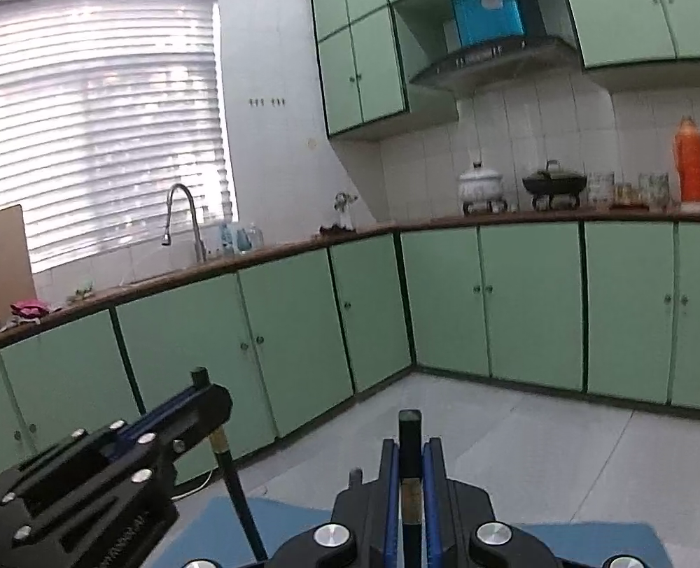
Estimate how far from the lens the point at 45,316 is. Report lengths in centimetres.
The depth is 110.8 centimetres.
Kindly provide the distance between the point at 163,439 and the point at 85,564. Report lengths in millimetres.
Close to 67 millimetres.
